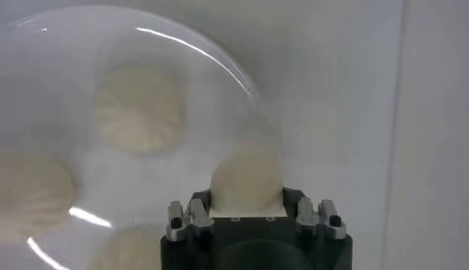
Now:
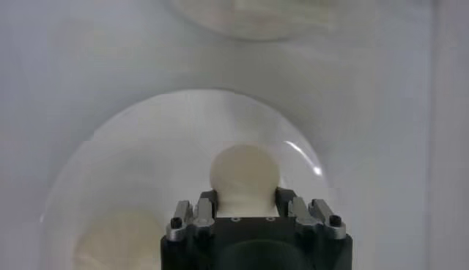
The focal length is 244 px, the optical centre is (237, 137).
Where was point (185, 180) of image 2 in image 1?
[101, 121]
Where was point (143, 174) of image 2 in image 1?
[45, 111]
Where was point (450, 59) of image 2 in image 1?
out of view
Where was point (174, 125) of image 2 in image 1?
[81, 50]
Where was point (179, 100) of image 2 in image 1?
[82, 16]
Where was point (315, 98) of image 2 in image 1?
[269, 31]
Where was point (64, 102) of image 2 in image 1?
out of view
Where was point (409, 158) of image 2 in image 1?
[378, 108]
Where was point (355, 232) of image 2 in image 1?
[314, 187]
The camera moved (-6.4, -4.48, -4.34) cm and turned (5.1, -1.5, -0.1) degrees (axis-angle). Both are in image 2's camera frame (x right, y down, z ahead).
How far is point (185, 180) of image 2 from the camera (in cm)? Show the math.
Same point in image 1: (101, 121)
Lens distortion: small
With the camera's turn undone = (101, 121) rotated by (-5.1, 1.5, 0.1) degrees = (110, 143)
Parallax in x = 110 - 185 = -75 px
Pixels from centre = 110 - 237 = -127 px
Depth = (focal length * move right - pixels from centre * move ahead) / parallax = (244 * (-6.4) - (-127) * (-4.34)) / (-75) = (-1561.6 - 551.18) / (-75) = -2112.78 / (-75) = 28.2 cm
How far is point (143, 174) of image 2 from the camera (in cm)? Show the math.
Same point in image 1: (45, 111)
Lens distortion: small
With the camera's turn undone = (45, 111) rotated by (-5.1, 1.5, 0.1) degrees = (56, 133)
Parallax in x = 56 - 143 = -87 px
Pixels from centre = 56 - 237 = -181 px
Depth = (focal length * move right - pixels from centre * move ahead) / parallax = (244 * (-6.4) - (-181) * (-4.34)) / (-87) = (-1561.6 - 785.54) / (-87) = -2347.14 / (-87) = 27.0 cm
